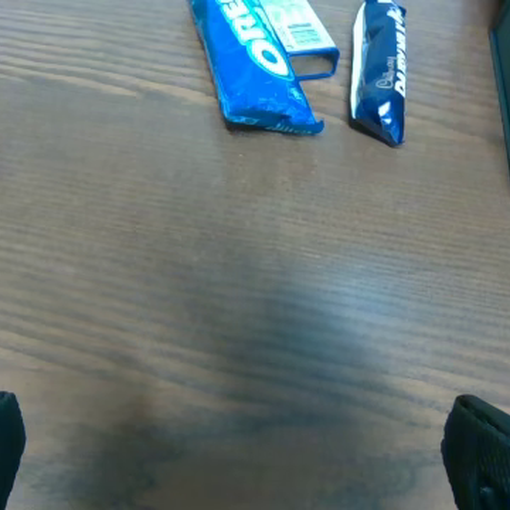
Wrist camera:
To line the gripper up with the dark blue packet at (259, 91), it should move 0.7 inches to the right and 1.7 inches up.
